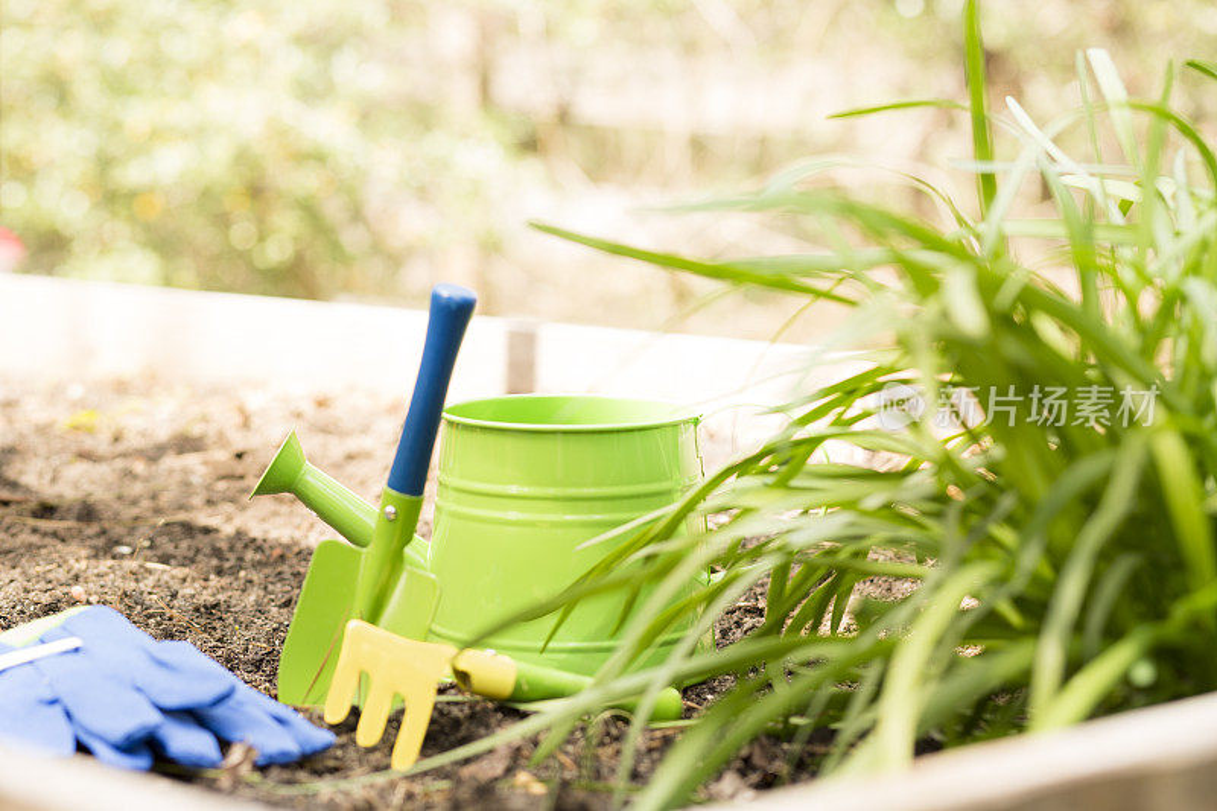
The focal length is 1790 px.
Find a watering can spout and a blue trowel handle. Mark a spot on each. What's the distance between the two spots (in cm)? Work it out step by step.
Watering can spout: pixel (317, 492), depth ≈ 84.3 cm
Blue trowel handle: pixel (431, 387), depth ≈ 78.9 cm
Difference across the image ≈ 7.7 cm
Depth difference = 84.3 − 78.9 = 5.4 cm
Distance = √(difference across the image² + depth difference²) = √(7.7² + 5.4²) = 9.4 cm
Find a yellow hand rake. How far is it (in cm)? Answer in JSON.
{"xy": [423, 683], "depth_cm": 73.7}
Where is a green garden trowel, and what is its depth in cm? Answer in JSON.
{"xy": [367, 528], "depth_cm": 84.6}
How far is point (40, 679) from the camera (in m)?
0.758
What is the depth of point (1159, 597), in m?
0.669
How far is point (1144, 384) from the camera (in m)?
0.657
